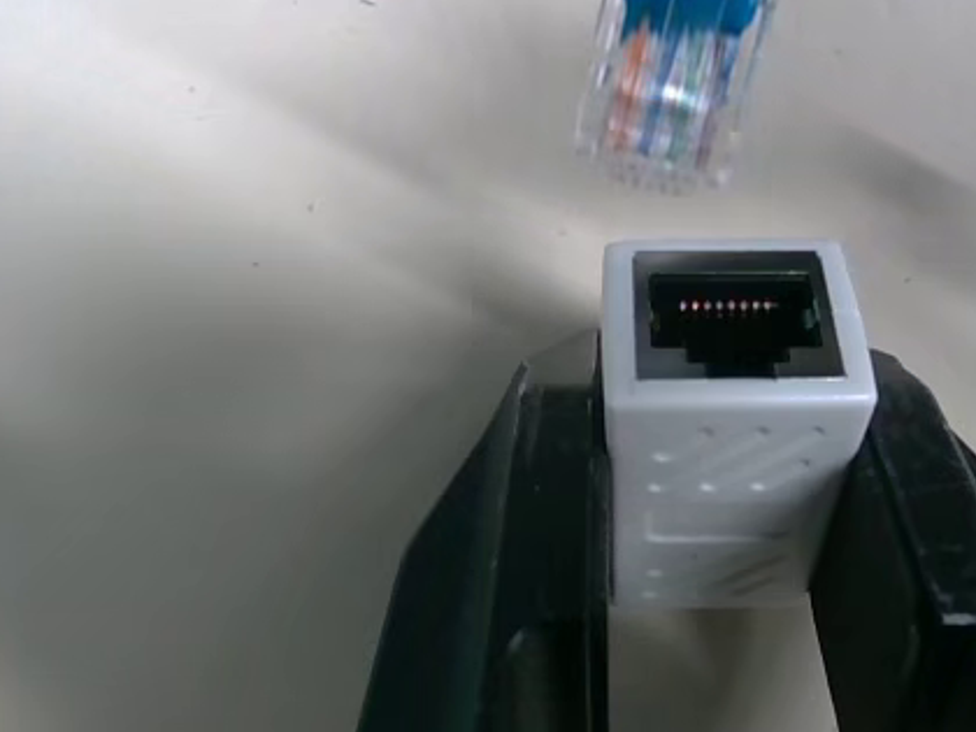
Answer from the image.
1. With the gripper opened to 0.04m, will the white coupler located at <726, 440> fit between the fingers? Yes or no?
Yes.
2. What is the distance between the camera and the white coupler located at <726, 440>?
Around 73mm.
